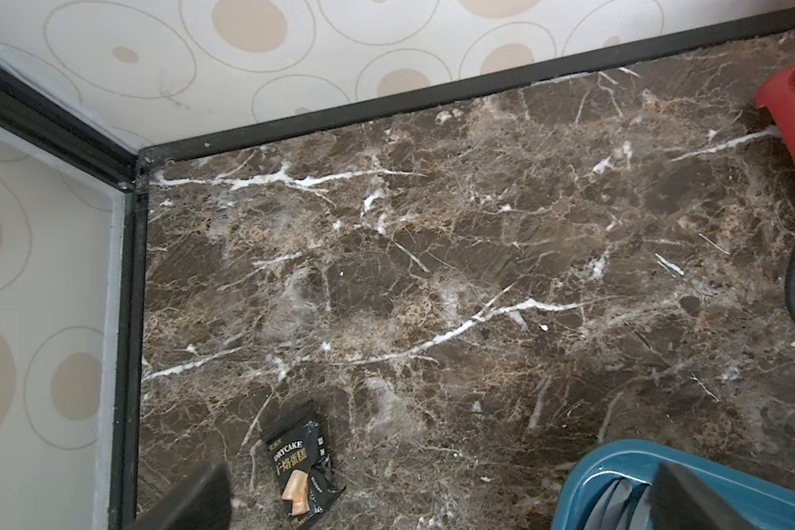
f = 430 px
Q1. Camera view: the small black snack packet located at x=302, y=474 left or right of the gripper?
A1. The answer is left.

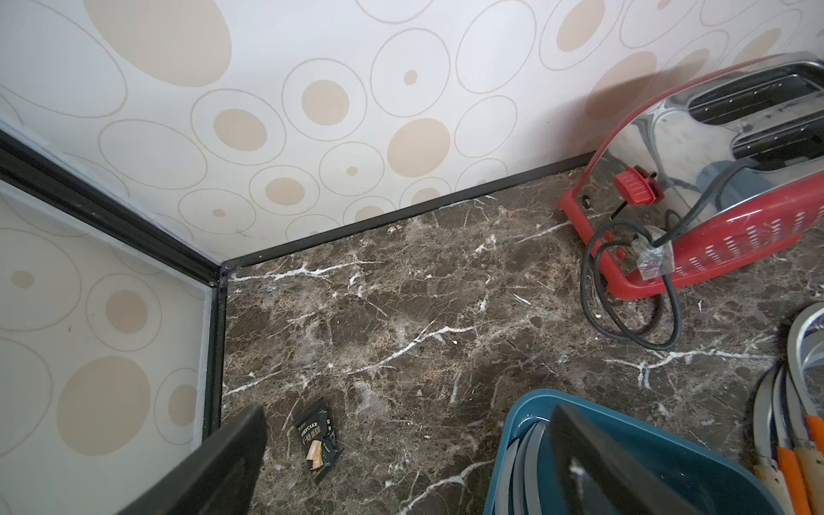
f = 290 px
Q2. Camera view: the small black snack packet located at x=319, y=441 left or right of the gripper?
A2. The answer is left.

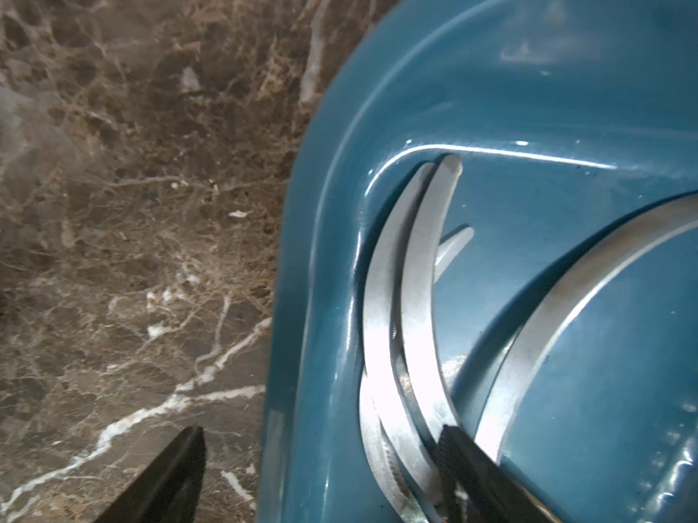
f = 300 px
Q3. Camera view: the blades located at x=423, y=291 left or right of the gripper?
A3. The answer is right.

